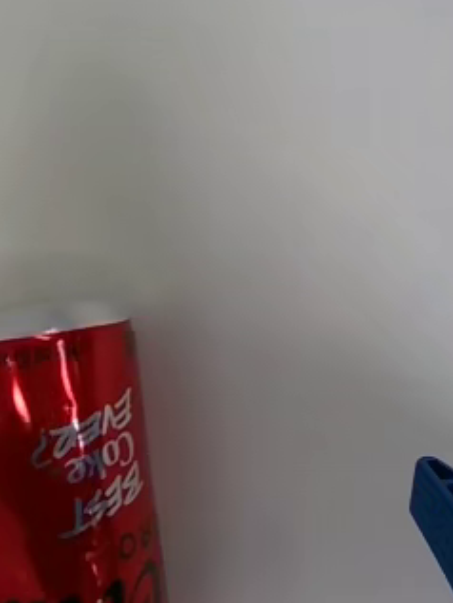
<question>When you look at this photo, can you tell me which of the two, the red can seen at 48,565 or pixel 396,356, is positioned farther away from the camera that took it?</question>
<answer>Pixel 396,356.</answer>
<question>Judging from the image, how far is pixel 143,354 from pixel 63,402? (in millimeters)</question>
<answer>47 mm.</answer>
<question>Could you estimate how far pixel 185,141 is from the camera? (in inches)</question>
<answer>7.4 in.</answer>
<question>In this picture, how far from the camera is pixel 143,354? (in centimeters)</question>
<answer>19.2 cm.</answer>
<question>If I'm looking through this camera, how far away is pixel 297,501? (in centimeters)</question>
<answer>18.7 cm.</answer>
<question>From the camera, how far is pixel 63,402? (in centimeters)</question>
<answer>14.7 cm.</answer>
